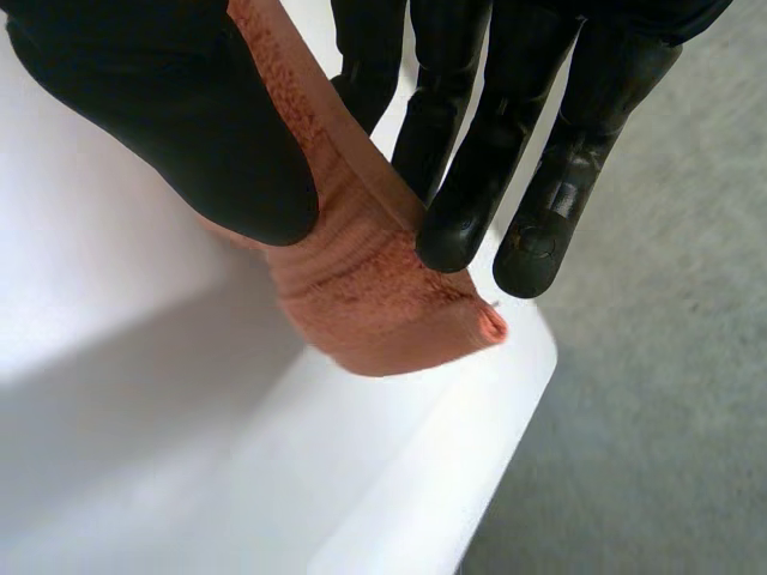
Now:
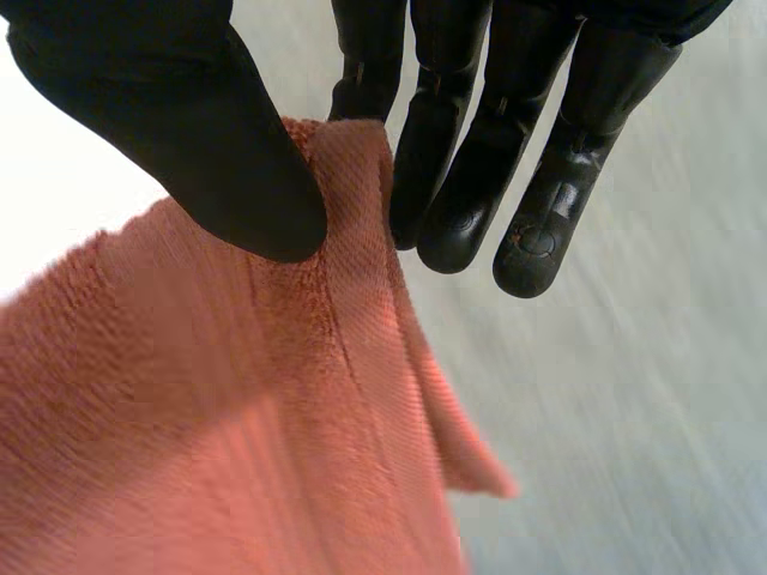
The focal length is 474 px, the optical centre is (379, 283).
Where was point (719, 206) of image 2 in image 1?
out of view
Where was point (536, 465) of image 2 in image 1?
[605, 274]
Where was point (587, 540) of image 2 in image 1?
[645, 331]
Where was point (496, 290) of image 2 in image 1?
hidden
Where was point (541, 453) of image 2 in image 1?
[609, 265]
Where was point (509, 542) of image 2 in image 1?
[582, 333]
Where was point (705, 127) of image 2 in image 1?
out of view
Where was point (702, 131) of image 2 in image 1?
out of view
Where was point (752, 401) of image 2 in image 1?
out of view
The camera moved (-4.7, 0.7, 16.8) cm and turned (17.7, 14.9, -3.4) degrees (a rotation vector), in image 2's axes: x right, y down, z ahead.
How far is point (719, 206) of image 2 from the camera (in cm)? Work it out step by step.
Match in image 1: out of view, so can't triangulate
Depth by eye ≈ 50.3 cm
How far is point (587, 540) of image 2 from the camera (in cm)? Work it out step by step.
Match in image 1: (645, 331)
Lens distortion: small
Without the rotation = (645, 331) rotated by (-17.7, -14.9, 3.4) degrees = (507, 488)
Disparity in x = 507 − 587 = -80 px
Pixels from centre = 507 − 379 = 128 px
Depth = (focal length × move right − pixels from centre × move ahead) ÷ disparity = (474 × (-4.7) − 128 × 16.8) ÷ (-80) = (-2227.8 − 2150.4) ÷ (-80) = -4378.2 ÷ (-80) = 54.7 cm
